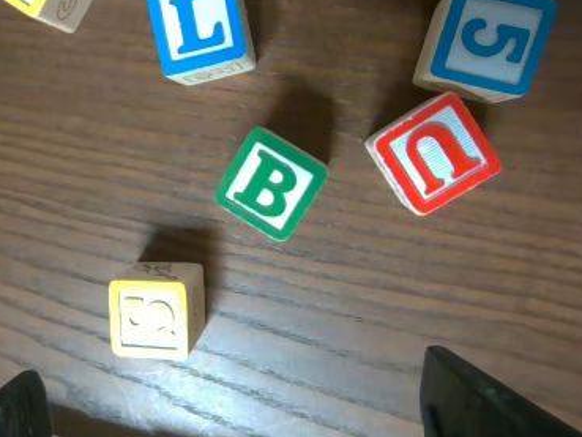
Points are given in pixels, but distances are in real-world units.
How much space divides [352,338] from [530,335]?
0.218 feet

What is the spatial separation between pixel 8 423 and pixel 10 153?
16.7 cm

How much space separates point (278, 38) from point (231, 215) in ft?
0.235

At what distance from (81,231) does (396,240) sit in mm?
131

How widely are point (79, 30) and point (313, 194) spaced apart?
0.120m

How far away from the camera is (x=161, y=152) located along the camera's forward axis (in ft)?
0.675

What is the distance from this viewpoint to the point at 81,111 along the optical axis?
205mm

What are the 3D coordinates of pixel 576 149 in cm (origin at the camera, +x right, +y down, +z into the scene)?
(10.1, -2.5, 19.9)

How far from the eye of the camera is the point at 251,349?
21.6cm

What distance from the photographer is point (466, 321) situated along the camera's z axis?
21.0 cm

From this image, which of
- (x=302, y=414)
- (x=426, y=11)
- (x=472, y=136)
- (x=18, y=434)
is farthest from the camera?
(x=302, y=414)

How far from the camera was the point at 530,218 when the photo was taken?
0.203 m

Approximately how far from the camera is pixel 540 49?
0.166 metres

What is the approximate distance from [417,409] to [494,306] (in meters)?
0.051

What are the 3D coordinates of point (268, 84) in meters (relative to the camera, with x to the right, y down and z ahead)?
(-0.009, -0.052, 0.200)

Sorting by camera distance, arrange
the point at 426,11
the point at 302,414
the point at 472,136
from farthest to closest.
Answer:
the point at 302,414 → the point at 426,11 → the point at 472,136

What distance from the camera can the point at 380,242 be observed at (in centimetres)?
20.7

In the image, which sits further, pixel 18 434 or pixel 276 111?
pixel 276 111

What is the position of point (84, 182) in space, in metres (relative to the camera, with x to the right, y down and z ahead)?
(-0.089, -0.016, 0.209)

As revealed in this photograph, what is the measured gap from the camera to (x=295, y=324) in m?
0.214

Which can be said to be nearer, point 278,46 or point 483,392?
point 483,392

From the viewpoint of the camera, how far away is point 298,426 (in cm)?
22.0

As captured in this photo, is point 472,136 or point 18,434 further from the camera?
point 472,136
